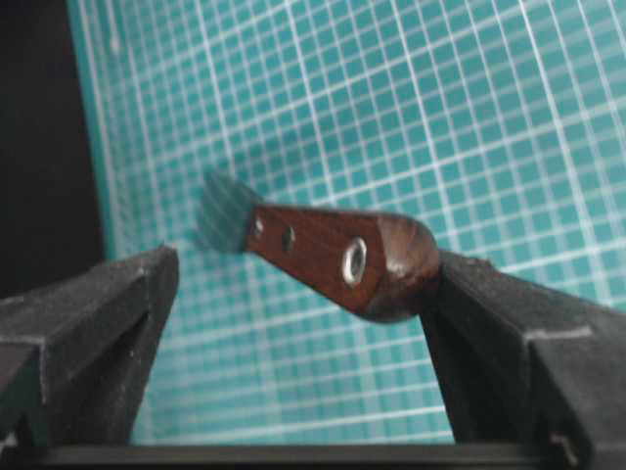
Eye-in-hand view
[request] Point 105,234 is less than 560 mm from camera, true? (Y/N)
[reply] Y
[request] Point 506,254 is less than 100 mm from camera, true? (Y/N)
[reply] N
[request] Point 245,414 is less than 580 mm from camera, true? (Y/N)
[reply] Y
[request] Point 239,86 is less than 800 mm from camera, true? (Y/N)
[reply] Y
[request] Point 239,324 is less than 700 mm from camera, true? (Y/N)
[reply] Y
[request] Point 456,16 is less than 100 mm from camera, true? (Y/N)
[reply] N
